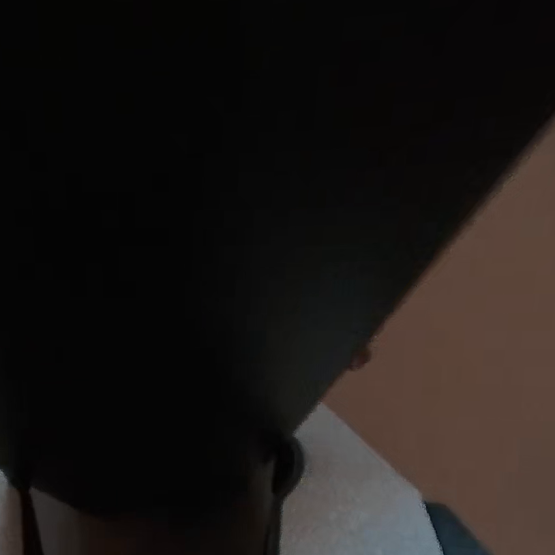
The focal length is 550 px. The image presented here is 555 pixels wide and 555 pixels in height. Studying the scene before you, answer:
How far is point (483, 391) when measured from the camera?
0.170 m

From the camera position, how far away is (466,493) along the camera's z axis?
0.153 metres

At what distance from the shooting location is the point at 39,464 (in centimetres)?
8.3

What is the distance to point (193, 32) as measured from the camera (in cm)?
4.0

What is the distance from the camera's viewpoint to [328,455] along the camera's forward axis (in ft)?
0.331

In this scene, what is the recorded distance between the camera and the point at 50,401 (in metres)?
0.069
